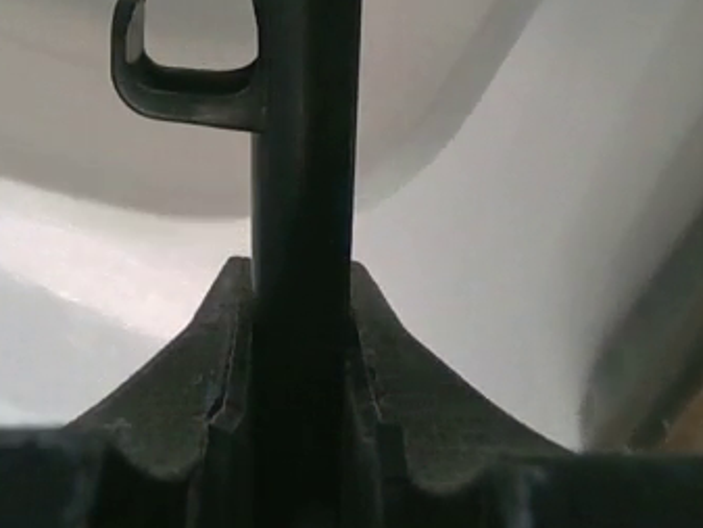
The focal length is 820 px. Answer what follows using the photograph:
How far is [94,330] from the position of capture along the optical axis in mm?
267

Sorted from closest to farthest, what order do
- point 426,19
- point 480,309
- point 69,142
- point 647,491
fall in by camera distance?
point 647,491 < point 69,142 < point 426,19 < point 480,309

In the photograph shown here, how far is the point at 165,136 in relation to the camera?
0.703 ft

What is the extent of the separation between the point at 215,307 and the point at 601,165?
17.1 centimetres

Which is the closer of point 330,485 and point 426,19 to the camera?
point 330,485

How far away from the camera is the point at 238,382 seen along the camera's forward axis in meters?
0.096

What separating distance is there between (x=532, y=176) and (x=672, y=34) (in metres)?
0.059

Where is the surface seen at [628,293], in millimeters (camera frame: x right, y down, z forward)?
(92, 9, 277)

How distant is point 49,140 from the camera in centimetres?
19.7

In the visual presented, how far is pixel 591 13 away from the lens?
0.780 ft

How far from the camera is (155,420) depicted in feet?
0.272

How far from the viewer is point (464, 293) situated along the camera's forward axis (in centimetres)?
27.3

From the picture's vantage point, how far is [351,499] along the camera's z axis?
0.100 meters

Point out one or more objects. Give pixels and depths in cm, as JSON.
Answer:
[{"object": "black scoop", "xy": [303, 140], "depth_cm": 9.1}]

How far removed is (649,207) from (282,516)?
0.193 meters

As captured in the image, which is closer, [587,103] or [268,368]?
[268,368]

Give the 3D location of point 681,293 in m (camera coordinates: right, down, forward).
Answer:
(0.086, 0.007, 0.220)

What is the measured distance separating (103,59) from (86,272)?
2.78 inches
